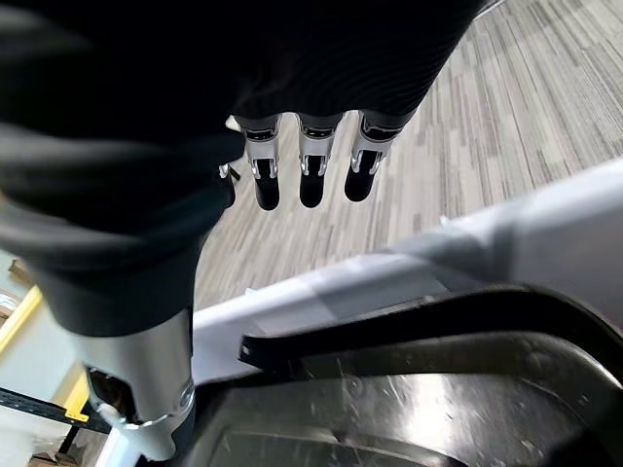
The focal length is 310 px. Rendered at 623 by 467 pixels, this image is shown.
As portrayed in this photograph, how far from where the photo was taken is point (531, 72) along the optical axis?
33.97 inches

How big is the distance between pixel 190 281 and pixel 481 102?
1.11 meters

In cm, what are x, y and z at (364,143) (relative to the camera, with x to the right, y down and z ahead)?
(3.0, -4.6, 13.5)

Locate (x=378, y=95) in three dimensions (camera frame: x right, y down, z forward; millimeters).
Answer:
(20, -37, 75)

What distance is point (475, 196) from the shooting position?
2.530ft

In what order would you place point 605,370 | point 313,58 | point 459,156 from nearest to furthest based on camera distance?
point 313,58 < point 605,370 < point 459,156

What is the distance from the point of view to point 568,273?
148mm

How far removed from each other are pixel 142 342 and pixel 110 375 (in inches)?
0.49

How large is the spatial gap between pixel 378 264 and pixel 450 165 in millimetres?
819

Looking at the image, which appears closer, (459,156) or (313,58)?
(313,58)

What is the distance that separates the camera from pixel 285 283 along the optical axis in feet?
0.78

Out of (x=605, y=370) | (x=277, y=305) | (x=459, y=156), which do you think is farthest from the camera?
(x=459, y=156)

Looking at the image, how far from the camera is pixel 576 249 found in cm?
14.1

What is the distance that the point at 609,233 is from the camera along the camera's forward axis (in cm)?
13.3

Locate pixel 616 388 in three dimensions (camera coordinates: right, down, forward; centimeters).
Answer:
(13.1, 5.8, 12.3)

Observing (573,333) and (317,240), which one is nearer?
(573,333)

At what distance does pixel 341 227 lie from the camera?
102.6cm

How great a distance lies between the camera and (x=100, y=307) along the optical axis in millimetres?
62

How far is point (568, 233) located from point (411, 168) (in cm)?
88.8

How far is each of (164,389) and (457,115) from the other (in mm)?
1117

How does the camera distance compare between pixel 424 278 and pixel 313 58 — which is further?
pixel 424 278

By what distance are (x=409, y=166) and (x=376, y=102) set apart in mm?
979

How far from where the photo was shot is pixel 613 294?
14.9 cm
